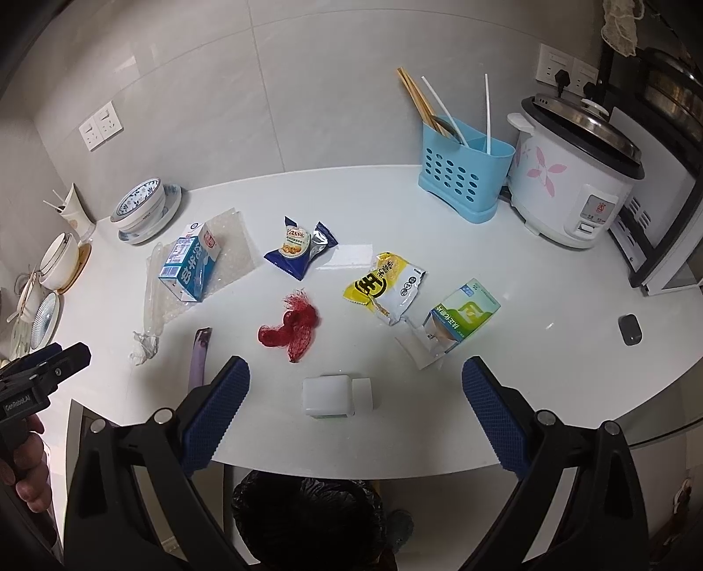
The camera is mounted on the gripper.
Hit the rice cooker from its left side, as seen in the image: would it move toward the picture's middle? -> no
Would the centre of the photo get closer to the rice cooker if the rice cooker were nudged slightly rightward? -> no
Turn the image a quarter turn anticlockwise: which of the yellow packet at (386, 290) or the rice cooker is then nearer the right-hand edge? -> the yellow packet
